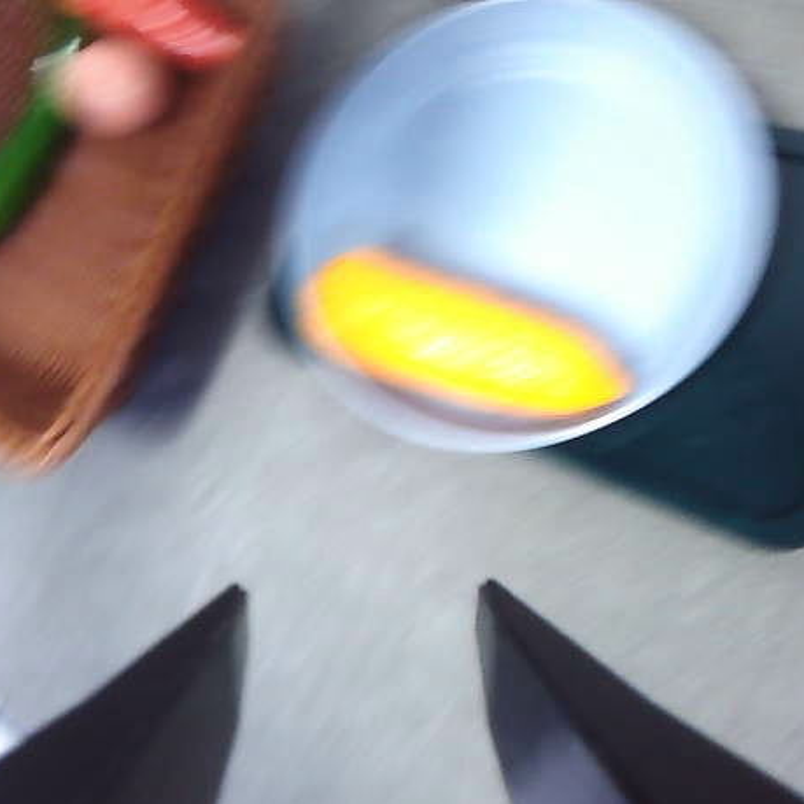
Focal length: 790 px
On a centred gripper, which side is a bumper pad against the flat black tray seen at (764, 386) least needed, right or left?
left

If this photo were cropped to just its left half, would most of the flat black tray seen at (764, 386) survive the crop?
no

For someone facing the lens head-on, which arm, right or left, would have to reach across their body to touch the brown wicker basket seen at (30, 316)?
left

